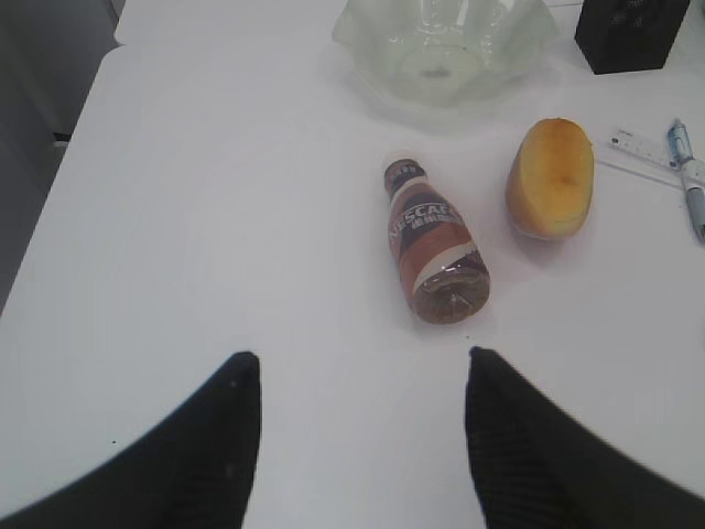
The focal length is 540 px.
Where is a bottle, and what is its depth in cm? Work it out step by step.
Position in the image: (432, 241)
Opposite edges: (391, 253), (467, 228)
Apparent span = sqrt((467 - 391)**2 + (253 - 228)**2) = 80 px
Actual span ~ 5.6 cm
Distance from the camera = focal length * actual span / apparent span = 540 * 5.6 / 80 = 37.8 cm
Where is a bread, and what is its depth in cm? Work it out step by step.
Position in the image: (550, 177)
Opposite edges: (510, 172), (593, 185)
Apparent span = sqrt((593 - 510)**2 + (185 - 172)**2) = 84 px
Actual span ~ 6.1 cm
Distance from the camera = focal length * actual span / apparent span = 540 * 6.1 / 84 = 39.2 cm
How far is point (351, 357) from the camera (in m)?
0.385
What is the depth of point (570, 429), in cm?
8.5
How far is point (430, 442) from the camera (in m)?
0.346
